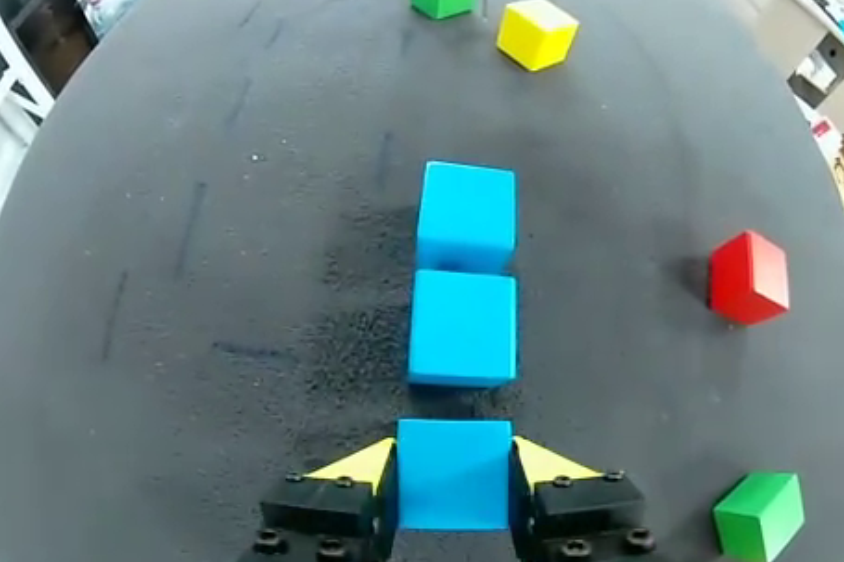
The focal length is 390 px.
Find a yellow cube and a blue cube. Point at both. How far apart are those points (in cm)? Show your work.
Yellow cube: pixel (538, 32), depth ~ 16.6 cm
Blue cube: pixel (468, 203), depth ~ 12.4 cm
Gap across the image ~ 11.4 cm
Depth gap = 16.6 - 12.4 = 4.2 cm
Straight-line distance = sqrt(gap across the image**2 + depth gap**2) = sqrt(11.4**2 + 4.2**2) = 12.1 cm
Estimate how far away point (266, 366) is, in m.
0.128
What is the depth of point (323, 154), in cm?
15.8
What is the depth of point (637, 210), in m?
0.166
